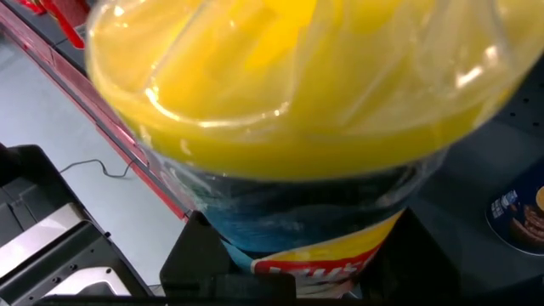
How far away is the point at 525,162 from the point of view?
1.003ft

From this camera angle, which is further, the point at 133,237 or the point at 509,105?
the point at 133,237

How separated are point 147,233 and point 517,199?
127.7 cm

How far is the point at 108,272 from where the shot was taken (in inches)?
16.58

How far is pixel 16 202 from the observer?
47.7cm

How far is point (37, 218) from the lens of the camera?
0.461m

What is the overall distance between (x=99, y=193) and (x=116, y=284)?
1.111 m

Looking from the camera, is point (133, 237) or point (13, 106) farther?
point (13, 106)

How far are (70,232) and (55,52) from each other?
356mm

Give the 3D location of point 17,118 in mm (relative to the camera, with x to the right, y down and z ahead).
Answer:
(-1486, -209, 1643)

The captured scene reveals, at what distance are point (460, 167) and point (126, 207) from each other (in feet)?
4.404

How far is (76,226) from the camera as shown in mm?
456

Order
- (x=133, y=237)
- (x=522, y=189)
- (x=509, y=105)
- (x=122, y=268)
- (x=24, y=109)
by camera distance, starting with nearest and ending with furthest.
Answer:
(x=522, y=189)
(x=509, y=105)
(x=122, y=268)
(x=133, y=237)
(x=24, y=109)

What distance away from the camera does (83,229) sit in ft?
1.506

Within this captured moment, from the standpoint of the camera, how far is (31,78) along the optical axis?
1800 mm

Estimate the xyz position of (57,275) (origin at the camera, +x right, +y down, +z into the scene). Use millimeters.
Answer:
(-324, 186, 426)

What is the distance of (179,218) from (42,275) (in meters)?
0.812

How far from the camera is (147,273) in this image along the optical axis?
1141 mm

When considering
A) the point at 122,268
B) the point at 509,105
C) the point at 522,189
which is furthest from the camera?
the point at 122,268

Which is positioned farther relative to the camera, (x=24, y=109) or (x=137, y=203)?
(x=24, y=109)

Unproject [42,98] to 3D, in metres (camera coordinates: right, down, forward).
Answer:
(-1.386, -0.342, 1.701)

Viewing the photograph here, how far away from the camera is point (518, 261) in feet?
0.824

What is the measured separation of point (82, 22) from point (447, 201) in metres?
0.630
